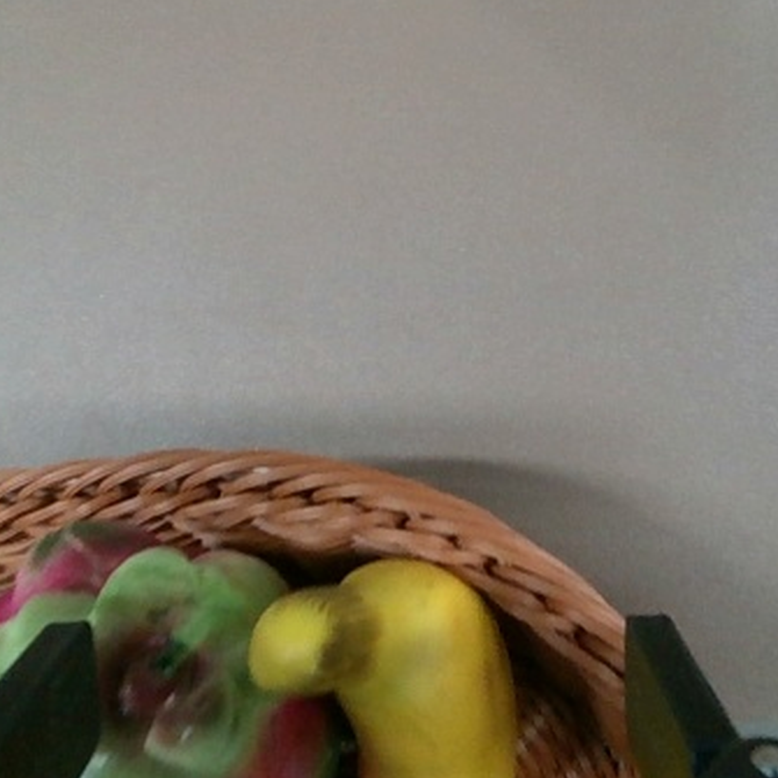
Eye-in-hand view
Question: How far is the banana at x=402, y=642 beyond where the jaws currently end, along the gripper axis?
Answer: About 1.9 cm, forward only.

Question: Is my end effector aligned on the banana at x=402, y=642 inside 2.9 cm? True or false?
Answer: true

